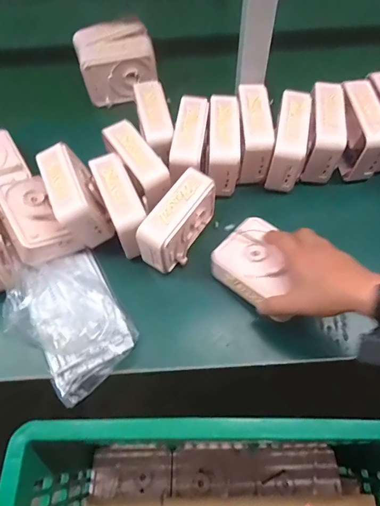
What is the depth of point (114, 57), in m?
0.638
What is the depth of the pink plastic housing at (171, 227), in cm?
52.3
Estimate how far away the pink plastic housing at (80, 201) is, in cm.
53.1
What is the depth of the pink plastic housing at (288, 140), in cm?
58.3
